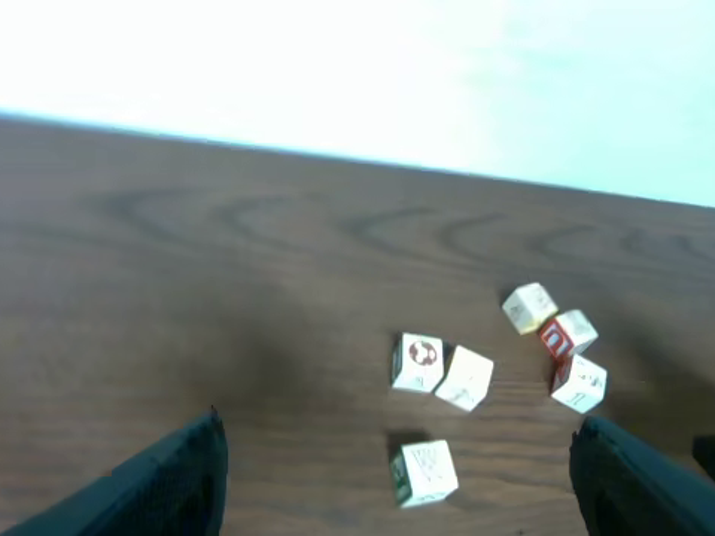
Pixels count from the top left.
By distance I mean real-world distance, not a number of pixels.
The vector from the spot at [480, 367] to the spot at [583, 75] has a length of 12.3 inches.
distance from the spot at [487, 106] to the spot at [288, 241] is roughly 9.5 inches
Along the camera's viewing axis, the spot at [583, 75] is 17.9 inches out.
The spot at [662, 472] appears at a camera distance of 2.6 inches.
